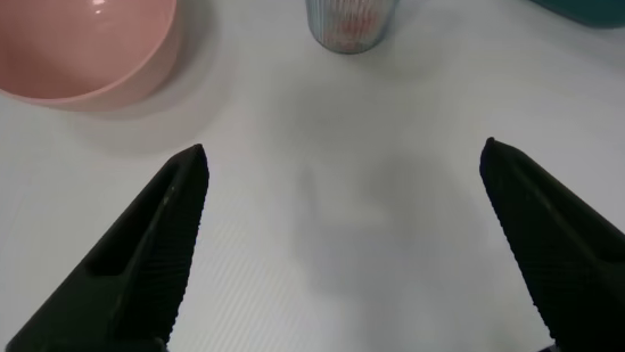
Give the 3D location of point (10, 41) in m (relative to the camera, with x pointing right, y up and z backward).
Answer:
(-0.225, 0.100, -0.271)

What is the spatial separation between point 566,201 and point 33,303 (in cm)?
33.5

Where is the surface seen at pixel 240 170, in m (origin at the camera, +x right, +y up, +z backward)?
(-0.057, 0.005, -0.293)

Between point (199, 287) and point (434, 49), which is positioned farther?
point (434, 49)

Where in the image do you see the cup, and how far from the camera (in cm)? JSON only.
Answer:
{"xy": [350, 8], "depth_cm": 25.3}

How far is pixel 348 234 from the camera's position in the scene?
282mm

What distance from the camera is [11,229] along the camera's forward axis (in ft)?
0.93

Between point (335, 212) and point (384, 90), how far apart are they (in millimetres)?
111

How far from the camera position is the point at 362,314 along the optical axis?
0.881ft

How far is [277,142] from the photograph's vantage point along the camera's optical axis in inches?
11.74

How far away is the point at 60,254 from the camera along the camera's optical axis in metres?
0.28

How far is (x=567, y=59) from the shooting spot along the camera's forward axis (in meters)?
0.32

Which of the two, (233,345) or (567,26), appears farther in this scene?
(567,26)

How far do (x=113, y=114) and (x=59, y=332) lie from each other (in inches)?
11.02

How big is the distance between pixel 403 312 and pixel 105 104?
0.849 ft

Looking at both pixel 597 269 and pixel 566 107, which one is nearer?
pixel 597 269

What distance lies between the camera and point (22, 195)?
0.948 feet

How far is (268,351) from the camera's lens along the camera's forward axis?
26.3 centimetres
